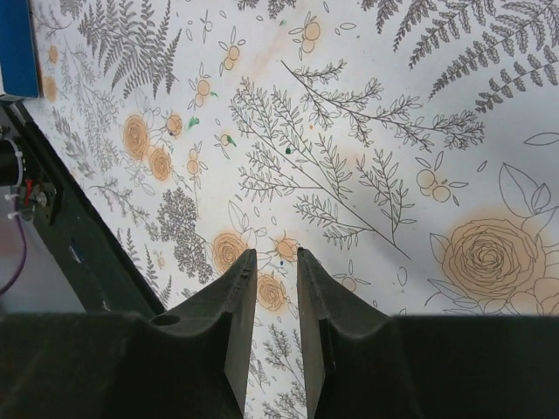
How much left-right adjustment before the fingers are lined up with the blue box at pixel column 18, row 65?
left by 300 millimeters

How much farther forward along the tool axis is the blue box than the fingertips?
298 millimeters

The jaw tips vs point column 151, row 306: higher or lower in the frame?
higher

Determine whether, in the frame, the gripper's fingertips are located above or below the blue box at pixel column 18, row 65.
below

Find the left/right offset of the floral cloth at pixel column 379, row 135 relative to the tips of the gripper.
right by 54 millimeters

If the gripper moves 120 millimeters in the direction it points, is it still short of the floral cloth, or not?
no

